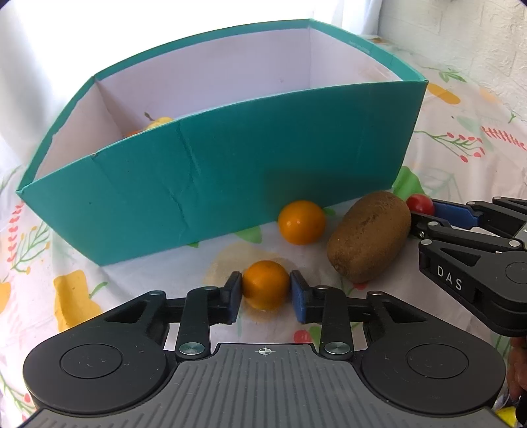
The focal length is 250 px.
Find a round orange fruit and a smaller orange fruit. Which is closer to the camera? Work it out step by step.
Round orange fruit: at (301, 222), depth ≈ 16.6 cm
Smaller orange fruit: at (266, 284), depth ≈ 13.1 cm
Compare the depths: 13.1 < 16.6
Closer: smaller orange fruit
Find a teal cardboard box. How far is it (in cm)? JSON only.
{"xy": [230, 171], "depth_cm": 14.0}
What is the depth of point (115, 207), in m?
0.135
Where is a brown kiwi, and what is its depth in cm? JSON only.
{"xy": [370, 235], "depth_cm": 14.7}
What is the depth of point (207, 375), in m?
0.050
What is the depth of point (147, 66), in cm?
23.4
